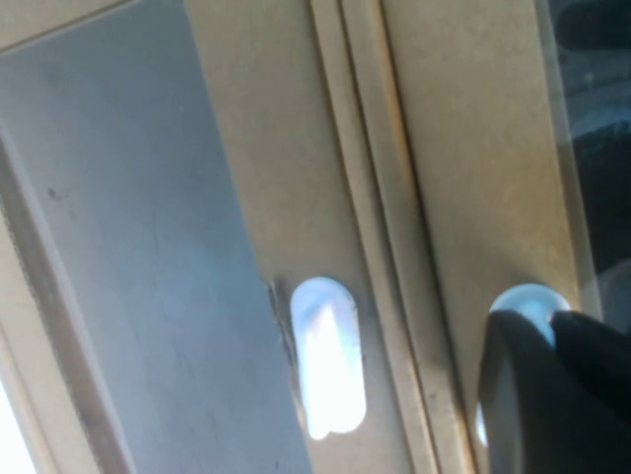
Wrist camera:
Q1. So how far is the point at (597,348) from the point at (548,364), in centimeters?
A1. The distance is about 1.2 centimeters.

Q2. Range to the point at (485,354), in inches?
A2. Roughly 4.6 inches from the viewpoint.

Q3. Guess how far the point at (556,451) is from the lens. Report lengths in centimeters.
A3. Looks like 6.1 centimeters.

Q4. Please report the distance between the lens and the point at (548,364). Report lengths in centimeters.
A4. Maybe 8.9 centimeters.

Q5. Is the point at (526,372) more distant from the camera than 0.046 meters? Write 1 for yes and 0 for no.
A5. 1

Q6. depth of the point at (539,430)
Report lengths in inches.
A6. Estimated at 2.7 inches.

